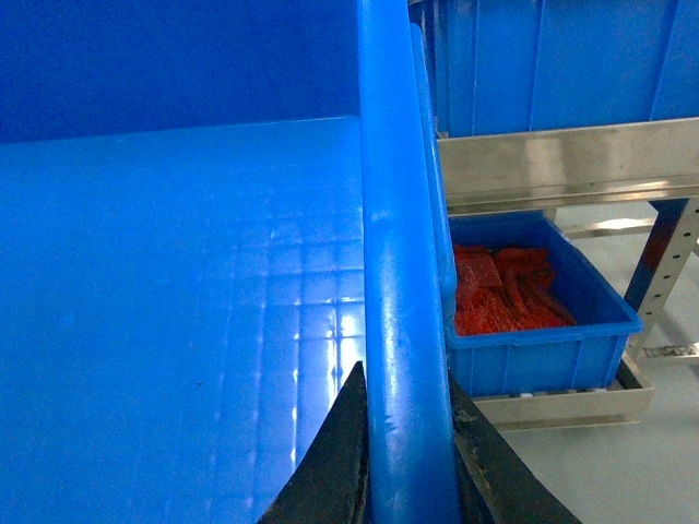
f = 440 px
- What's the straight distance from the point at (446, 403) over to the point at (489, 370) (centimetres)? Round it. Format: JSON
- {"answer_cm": 86}
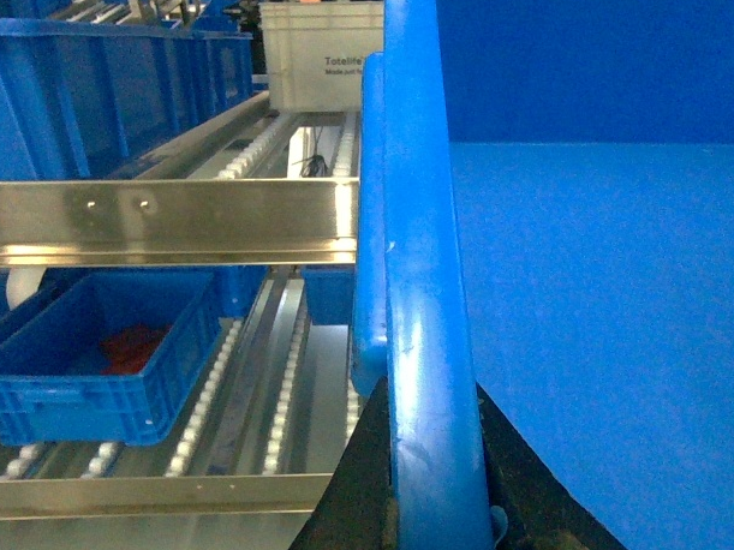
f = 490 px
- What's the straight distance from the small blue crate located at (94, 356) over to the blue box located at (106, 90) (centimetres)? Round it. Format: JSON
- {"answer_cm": 76}
